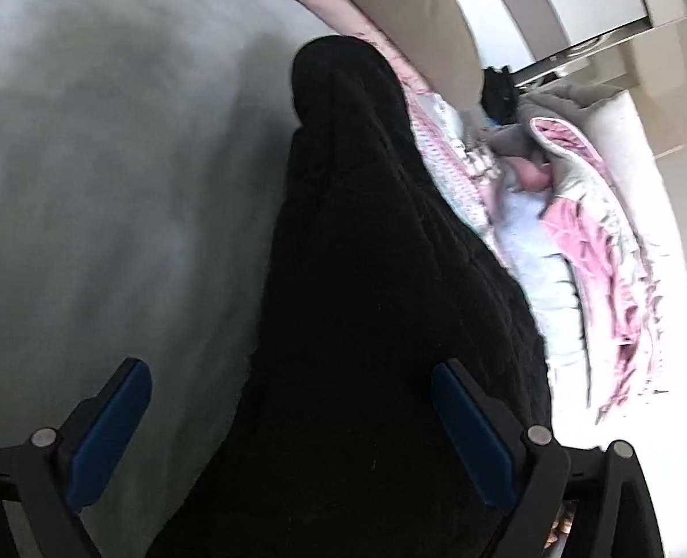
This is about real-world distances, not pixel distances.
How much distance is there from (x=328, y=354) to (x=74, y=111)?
16.0cm

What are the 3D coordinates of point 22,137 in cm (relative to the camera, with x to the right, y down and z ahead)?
(-13.4, -6.2, 9.5)

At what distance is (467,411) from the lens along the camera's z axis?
0.10 metres

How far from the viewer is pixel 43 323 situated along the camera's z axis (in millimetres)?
97

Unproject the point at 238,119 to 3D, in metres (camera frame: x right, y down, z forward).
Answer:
(-0.065, -0.104, 0.206)

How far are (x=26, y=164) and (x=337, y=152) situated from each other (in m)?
0.14

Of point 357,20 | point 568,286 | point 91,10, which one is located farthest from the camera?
point 568,286

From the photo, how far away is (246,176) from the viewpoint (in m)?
0.20

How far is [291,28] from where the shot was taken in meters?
0.29

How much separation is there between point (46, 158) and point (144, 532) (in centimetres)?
16.8

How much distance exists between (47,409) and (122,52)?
187 millimetres

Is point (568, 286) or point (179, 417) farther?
point (568, 286)

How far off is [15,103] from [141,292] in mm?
112

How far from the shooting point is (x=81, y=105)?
12.0cm

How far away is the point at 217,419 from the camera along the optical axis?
151 mm

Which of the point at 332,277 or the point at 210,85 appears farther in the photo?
the point at 210,85

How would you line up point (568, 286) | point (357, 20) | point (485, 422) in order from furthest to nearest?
1. point (568, 286)
2. point (357, 20)
3. point (485, 422)

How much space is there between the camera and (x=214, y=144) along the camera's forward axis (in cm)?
18.6

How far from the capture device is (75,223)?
0.376 ft

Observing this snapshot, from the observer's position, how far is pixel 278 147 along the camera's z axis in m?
0.23

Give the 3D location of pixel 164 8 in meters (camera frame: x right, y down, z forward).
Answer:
(-0.115, -0.189, 0.167)

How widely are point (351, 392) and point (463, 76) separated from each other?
56.7cm

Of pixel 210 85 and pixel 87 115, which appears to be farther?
pixel 210 85
